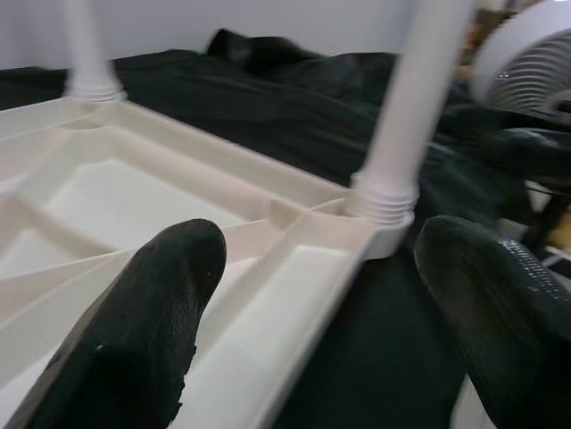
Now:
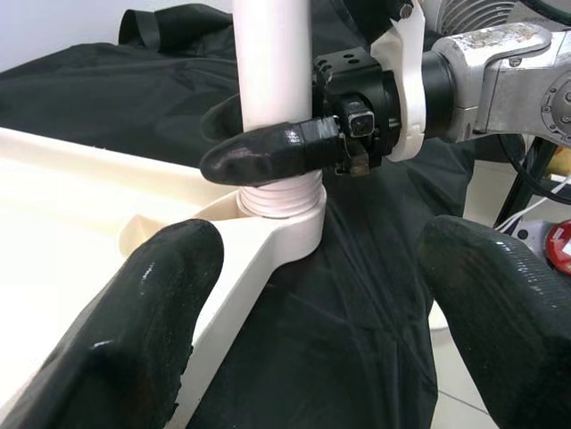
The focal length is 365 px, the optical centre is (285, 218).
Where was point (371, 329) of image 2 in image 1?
hidden
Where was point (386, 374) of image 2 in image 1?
hidden
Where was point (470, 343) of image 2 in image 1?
on the gripper
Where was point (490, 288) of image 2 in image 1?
on the gripper
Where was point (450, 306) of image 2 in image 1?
on the gripper
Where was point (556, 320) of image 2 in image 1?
on the gripper
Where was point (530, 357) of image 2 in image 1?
on the gripper
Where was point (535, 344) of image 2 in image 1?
on the gripper
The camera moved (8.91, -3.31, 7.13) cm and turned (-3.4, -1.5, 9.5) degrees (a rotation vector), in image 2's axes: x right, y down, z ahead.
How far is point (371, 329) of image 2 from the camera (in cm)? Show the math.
Match in image 1: hidden, so can't triangulate
Depth ≈ 20.5 cm
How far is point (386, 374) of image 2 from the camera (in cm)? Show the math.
Match in image 1: hidden, so can't triangulate
Depth ≈ 18.8 cm
